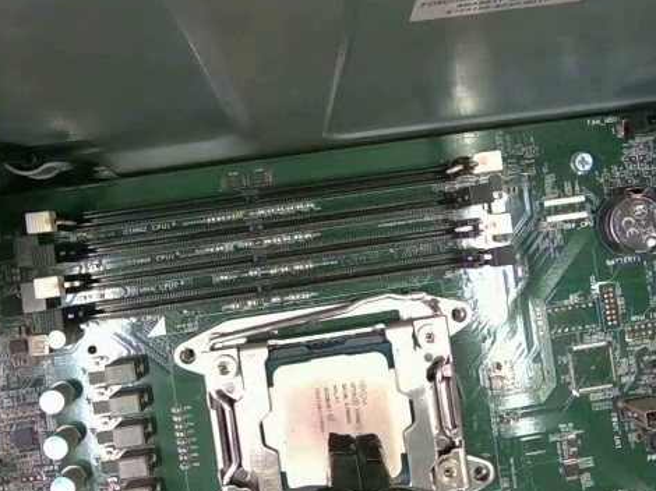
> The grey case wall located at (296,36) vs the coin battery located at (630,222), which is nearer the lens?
The grey case wall.
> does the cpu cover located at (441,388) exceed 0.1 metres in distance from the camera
Yes.
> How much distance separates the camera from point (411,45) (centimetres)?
Approximately 10.6 centimetres.
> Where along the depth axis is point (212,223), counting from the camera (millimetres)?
Approximately 188 millimetres.
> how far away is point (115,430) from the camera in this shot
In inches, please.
Approximately 7.1 inches.
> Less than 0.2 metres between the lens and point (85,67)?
Yes.
